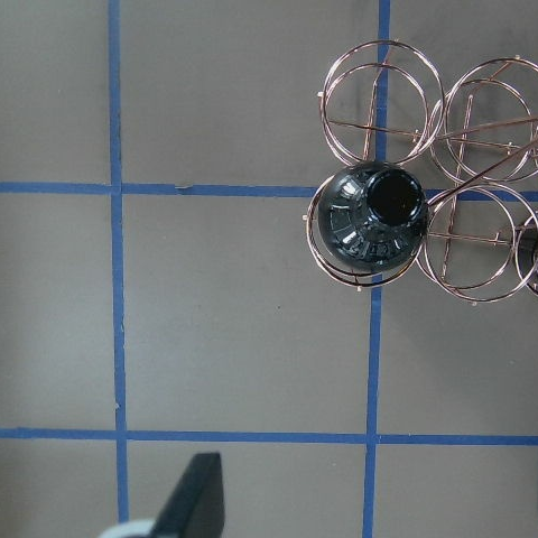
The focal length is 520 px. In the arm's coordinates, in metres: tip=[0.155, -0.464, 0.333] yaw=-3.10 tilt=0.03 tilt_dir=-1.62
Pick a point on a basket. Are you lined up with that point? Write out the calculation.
Basket: pixel (493, 111)
Spot straight below the gripper: (351, 309)
Gap right in the image ≈ 0.135 m
Gap up in the image ≈ 0.183 m
Image right, in the arm's axes = (cos(yaw), sin(yaw)) = (cos(-3.10), sin(-3.10)) = (-0.999, -0.042)
Image up, in the arm's axes = (-sin(yaw), cos(yaw)) = (0.042, -0.999)
Move = gap right × image right + gap up × image up = 0.135 × (-0.999, -0.042) + 0.183 × (0.042, -0.999) = (-0.127, -0.188) m
New position = tip + move = (0.155, -0.464) + (-0.127, -0.188) = (0.028, -0.652) m
Length of the move = √((-0.127)² + (-0.188)²) = 0.227 m
Lined up (within 0.02 m)? 0.227 ≥ 0.02, so no
